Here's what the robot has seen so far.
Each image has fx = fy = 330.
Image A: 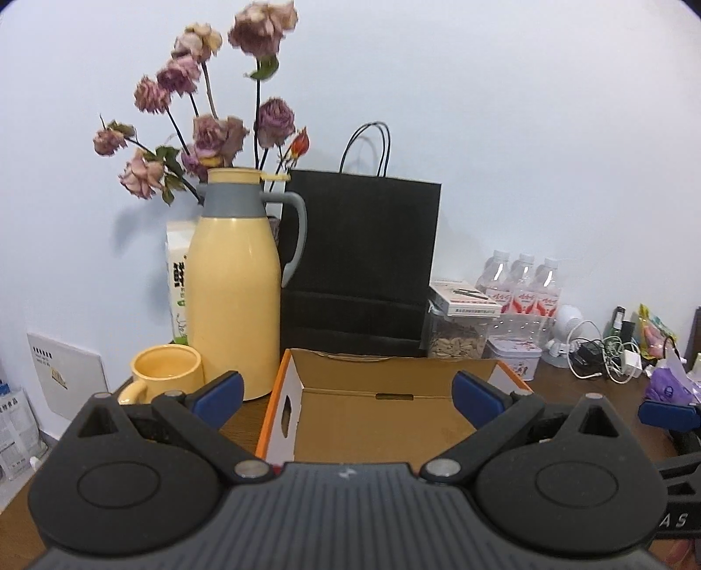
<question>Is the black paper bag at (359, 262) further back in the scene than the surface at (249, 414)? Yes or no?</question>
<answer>Yes.</answer>
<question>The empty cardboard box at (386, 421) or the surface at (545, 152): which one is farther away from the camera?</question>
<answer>surface at (545, 152)</answer>
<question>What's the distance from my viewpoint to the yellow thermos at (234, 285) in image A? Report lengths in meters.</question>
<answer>0.391</answer>
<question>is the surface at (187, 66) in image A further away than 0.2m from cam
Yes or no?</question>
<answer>Yes.</answer>
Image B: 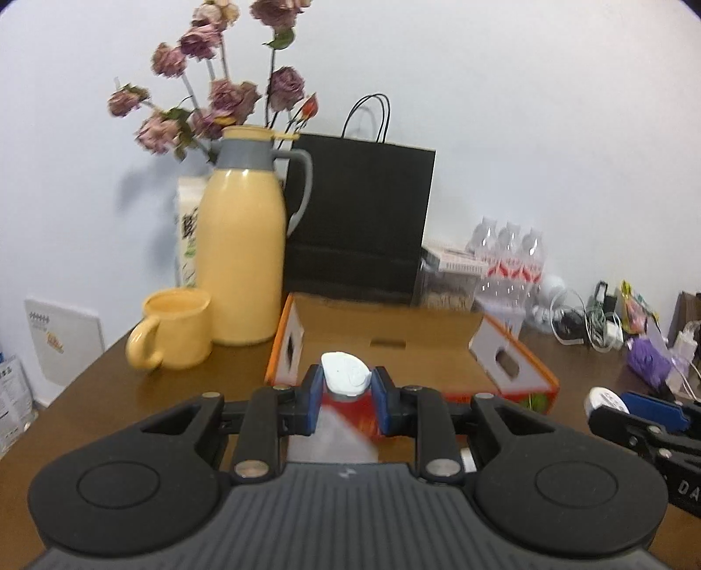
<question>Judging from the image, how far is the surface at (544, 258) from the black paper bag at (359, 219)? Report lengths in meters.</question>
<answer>0.448</answer>
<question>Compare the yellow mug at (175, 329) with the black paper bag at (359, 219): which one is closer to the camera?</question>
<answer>yellow mug</answer>
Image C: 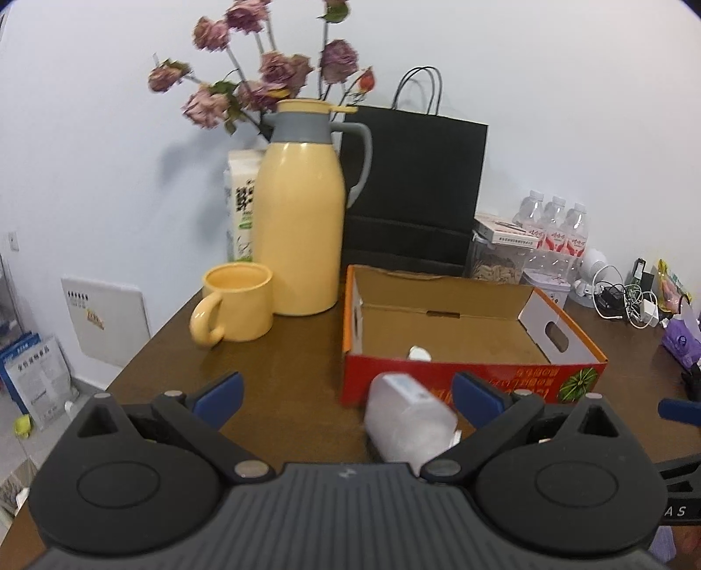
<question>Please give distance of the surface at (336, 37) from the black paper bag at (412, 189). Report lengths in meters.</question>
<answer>0.370</answer>
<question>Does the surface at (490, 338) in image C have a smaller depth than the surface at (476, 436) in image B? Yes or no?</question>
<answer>No.</answer>
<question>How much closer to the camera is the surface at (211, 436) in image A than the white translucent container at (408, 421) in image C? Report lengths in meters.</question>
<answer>0.149</answer>
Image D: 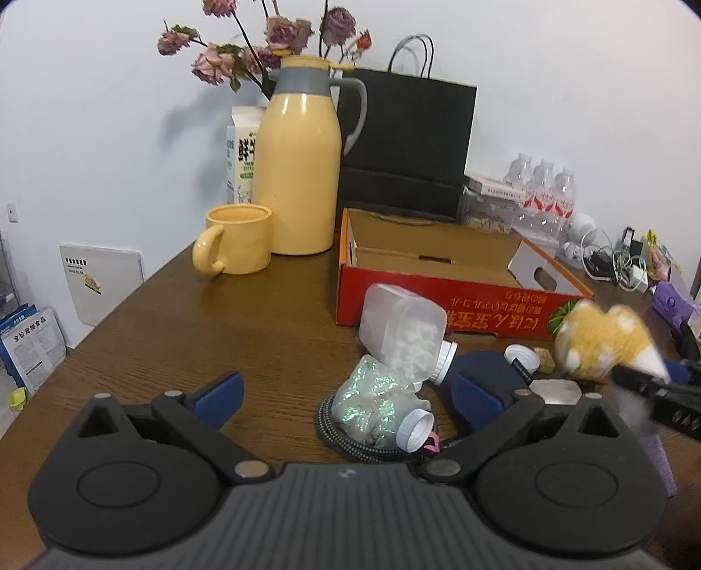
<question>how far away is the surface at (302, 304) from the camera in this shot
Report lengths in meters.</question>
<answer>0.387</answer>
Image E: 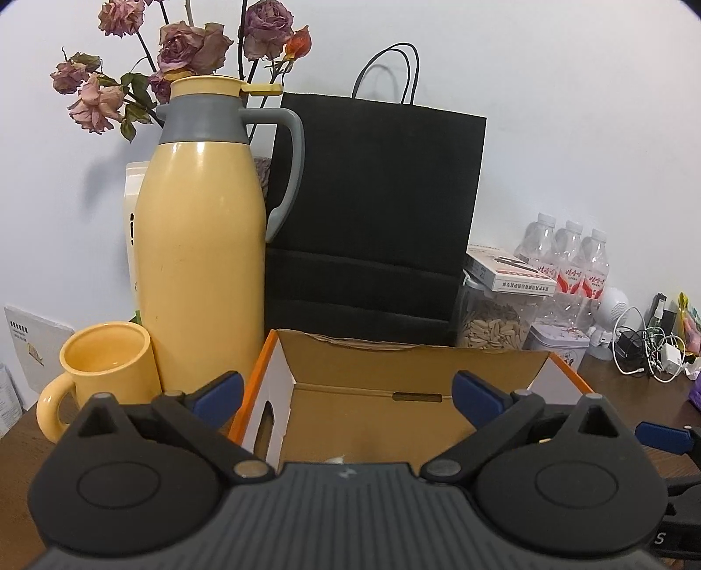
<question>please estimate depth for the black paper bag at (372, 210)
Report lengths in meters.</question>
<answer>0.386</answer>
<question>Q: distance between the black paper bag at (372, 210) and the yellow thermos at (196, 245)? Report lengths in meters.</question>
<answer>0.214</answer>
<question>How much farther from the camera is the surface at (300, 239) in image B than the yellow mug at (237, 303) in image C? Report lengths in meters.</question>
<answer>0.185</answer>
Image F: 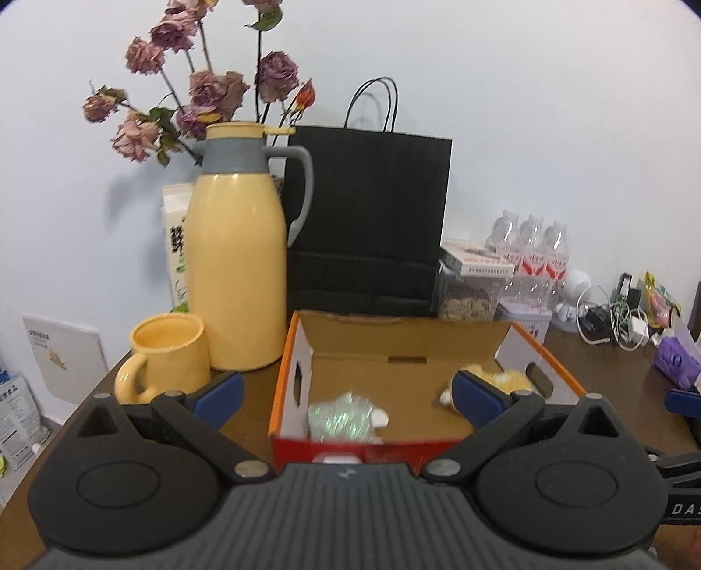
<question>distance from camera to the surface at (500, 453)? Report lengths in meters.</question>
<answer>0.069</answer>
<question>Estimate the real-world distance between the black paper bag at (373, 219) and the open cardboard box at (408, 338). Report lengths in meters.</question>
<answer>0.188</answer>
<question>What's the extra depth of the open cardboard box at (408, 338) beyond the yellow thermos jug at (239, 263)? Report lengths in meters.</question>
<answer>0.090</answer>
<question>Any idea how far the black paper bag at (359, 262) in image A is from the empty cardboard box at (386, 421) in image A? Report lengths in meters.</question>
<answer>0.252</answer>
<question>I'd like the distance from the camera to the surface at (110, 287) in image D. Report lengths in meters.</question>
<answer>0.881</answer>
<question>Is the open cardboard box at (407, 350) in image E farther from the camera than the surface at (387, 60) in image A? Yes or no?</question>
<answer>No.</answer>
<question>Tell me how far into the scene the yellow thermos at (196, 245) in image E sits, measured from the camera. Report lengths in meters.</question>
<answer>0.254</answer>
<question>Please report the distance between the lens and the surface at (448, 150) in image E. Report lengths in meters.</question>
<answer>0.347</answer>
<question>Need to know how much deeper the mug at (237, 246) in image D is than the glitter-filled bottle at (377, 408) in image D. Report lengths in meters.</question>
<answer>0.218</answer>
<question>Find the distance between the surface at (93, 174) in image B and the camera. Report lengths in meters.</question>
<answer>0.620</answer>
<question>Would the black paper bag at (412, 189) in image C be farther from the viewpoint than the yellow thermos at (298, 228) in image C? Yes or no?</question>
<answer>Yes.</answer>
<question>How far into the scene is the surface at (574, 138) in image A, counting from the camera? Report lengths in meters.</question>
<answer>0.550</answer>
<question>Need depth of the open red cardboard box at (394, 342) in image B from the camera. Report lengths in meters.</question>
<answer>0.532</answer>
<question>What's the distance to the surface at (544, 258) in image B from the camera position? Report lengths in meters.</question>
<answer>0.661</answer>
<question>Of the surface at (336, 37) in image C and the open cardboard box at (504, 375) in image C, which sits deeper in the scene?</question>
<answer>surface at (336, 37) in image C</answer>
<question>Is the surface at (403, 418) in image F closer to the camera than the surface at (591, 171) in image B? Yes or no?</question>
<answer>Yes.</answer>
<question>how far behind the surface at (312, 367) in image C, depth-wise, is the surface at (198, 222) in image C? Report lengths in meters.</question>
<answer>0.336</answer>
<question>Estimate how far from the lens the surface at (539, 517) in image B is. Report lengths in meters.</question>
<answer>0.041</answer>
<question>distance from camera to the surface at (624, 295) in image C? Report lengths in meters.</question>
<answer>0.607</answer>
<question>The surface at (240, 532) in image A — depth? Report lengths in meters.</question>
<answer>0.042</answer>
